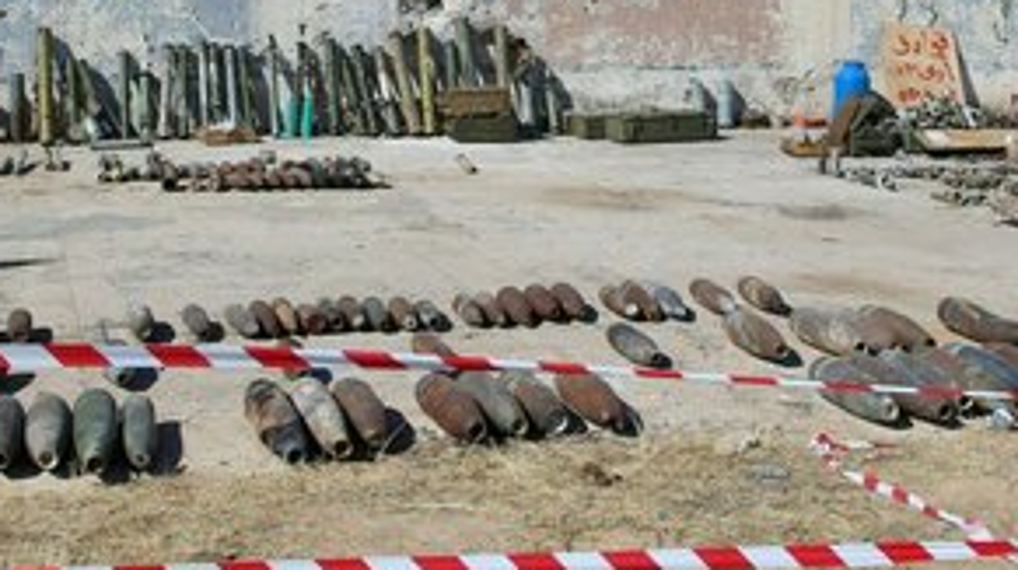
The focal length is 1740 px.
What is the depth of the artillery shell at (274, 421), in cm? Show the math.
Edge pixels: (254, 379), (299, 464)
Real size ~ 35.1 cm
Size in the image = sqrt((299 - 254)**2 + (464 - 379)**2) = 96 px
Depth = focal length * real size / size in the image = 1740 * 35.1 / 96 = 636.2 cm
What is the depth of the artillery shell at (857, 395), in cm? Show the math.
Edge pixels: (808, 367), (907, 419)
Real size ~ 45.5 cm
Size in the image = sqrt((907 - 808)**2 + (419 - 367)**2) = 112 px
Depth = focal length * real size / size in the image = 1740 * 45.5 / 112 = 706.9 cm
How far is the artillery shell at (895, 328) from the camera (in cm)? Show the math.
Edge pixels: (856, 314), (934, 337)
Real size ~ 39.0 cm
Size in the image = sqrt((934 - 856)**2 + (337 - 314)**2) = 81 px
Depth = focal length * real size / size in the image = 1740 * 39.0 / 81 = 837.8 cm
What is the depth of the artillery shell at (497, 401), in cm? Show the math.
Edge pixels: (468, 372), (522, 436)
Real size ~ 32.2 cm
Size in the image = sqrt((522 - 468)**2 + (436 - 372)**2) = 84 px
Depth = focal length * real size / size in the image = 1740 * 32.2 / 84 = 667.0 cm
